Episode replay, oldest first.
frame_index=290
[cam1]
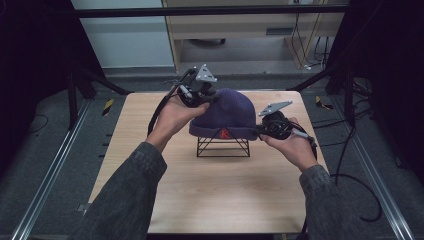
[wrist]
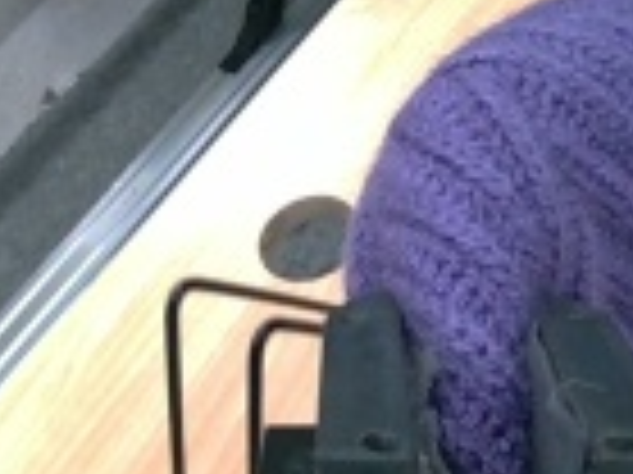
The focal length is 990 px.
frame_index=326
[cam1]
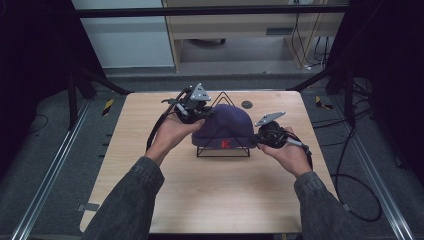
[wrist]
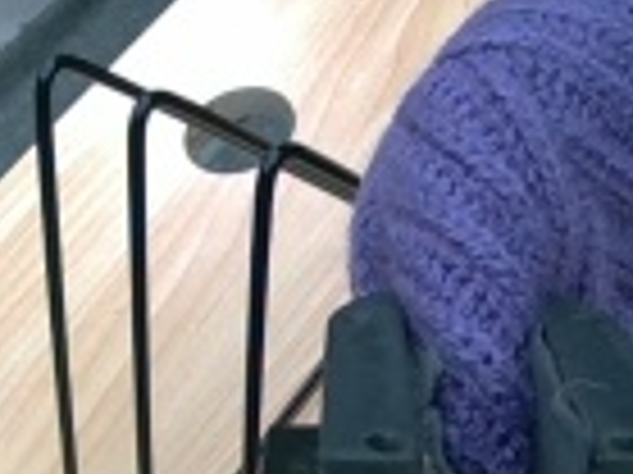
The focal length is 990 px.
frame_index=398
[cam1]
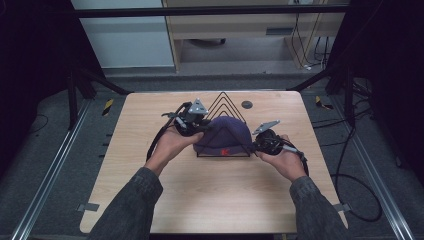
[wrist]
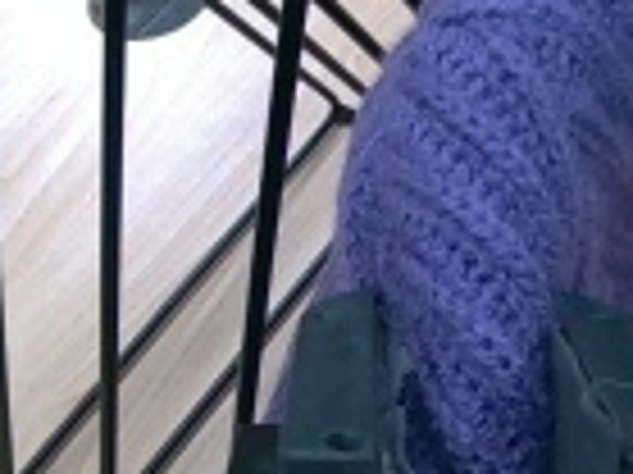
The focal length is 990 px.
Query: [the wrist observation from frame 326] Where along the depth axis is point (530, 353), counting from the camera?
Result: 4 inches
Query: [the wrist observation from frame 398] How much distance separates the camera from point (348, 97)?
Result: 14 inches
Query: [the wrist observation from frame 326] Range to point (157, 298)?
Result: 15 inches
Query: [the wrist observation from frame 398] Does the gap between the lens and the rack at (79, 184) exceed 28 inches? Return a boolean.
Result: False
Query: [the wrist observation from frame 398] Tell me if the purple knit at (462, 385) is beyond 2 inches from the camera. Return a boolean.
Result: True
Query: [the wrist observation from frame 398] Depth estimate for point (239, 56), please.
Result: 14 inches
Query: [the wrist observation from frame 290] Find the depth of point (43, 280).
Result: 50 inches
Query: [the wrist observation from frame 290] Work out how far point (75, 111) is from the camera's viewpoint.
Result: 57 inches
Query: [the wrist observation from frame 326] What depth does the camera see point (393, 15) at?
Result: 18 inches
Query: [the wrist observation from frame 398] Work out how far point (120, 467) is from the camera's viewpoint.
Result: 11 inches
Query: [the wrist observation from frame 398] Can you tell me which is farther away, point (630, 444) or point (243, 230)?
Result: Point (243, 230)
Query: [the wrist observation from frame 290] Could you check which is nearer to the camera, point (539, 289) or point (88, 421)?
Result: Point (539, 289)
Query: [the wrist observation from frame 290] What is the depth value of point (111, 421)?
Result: 17 inches
